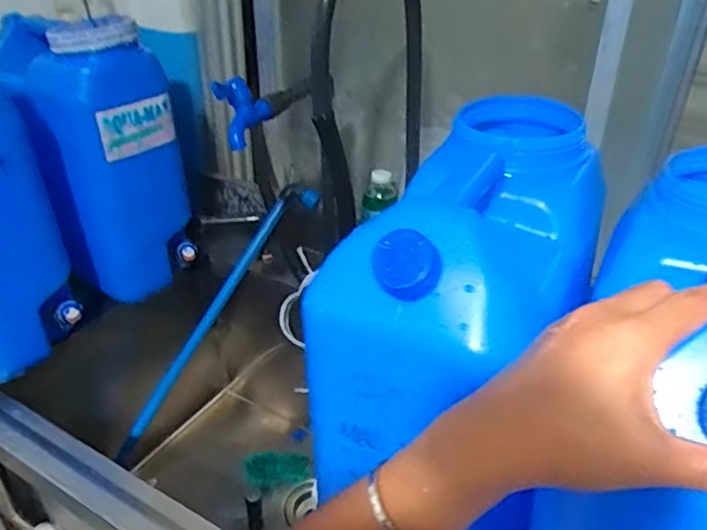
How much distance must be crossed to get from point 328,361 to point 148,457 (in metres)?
0.811

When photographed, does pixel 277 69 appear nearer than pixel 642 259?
No

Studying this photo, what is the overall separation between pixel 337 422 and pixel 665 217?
278 millimetres

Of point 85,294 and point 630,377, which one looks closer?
point 630,377

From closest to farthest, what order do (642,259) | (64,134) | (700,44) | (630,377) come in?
(630,377) < (642,259) < (700,44) < (64,134)

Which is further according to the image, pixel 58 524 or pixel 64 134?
pixel 58 524

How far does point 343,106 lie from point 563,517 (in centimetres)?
84.8

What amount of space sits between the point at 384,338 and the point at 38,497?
2.512ft

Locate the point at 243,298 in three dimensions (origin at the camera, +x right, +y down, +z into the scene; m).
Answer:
(-0.199, 0.060, 1.088)

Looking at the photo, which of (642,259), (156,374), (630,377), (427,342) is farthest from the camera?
(156,374)

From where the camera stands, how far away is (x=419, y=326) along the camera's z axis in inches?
14.58

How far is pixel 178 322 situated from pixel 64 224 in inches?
11.41

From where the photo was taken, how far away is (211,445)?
3.793ft

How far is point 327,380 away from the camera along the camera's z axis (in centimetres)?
41.6

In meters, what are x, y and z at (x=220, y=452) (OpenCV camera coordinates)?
(-0.257, 0.363, 1.165)

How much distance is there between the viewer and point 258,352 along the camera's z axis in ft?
4.012

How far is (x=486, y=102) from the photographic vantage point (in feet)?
1.770

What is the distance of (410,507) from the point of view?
278mm

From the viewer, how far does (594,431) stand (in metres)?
0.262

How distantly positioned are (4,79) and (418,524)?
0.654 m

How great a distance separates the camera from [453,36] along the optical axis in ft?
2.959

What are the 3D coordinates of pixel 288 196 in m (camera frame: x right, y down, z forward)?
(-0.110, -0.115, 1.014)

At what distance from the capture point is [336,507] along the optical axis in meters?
0.299
